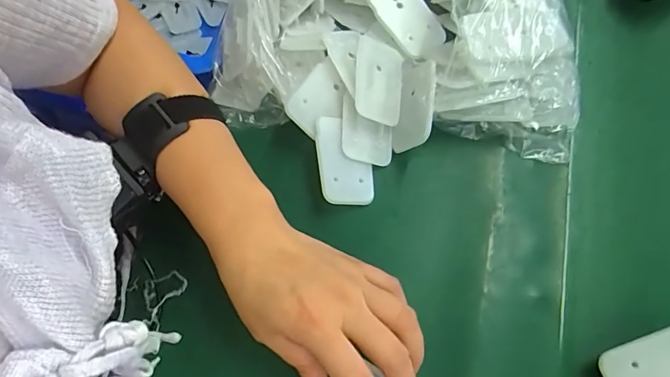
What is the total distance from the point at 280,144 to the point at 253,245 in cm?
11.9

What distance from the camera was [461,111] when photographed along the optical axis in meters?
0.318

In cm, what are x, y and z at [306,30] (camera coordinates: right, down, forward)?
(-2.4, -13.1, 35.5)

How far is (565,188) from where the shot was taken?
31.5 centimetres

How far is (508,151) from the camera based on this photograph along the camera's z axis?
0.330 metres

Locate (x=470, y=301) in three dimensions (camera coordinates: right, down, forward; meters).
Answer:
(0.091, 0.076, 0.292)

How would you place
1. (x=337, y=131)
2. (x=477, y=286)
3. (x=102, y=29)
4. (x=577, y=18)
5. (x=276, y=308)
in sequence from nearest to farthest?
(x=276, y=308) → (x=102, y=29) → (x=477, y=286) → (x=337, y=131) → (x=577, y=18)

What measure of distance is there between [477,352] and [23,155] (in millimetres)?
272

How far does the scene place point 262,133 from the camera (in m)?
0.351

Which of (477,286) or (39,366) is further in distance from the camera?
(477,286)

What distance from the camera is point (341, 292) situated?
9.70 inches

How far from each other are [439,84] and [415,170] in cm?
6.5

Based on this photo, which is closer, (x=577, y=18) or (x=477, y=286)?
(x=477, y=286)

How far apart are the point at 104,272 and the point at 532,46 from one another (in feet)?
1.018

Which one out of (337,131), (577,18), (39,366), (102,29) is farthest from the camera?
(577,18)

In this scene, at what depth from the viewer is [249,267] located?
0.802 ft

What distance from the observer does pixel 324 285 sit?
0.805 feet

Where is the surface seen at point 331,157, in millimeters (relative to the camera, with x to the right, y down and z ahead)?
(-3, -23, 316)

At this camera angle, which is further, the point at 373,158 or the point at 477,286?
the point at 373,158

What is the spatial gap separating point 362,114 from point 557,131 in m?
0.144

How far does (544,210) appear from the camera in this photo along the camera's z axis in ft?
1.010

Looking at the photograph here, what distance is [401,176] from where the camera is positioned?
32.8 centimetres

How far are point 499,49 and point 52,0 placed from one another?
28.4 cm
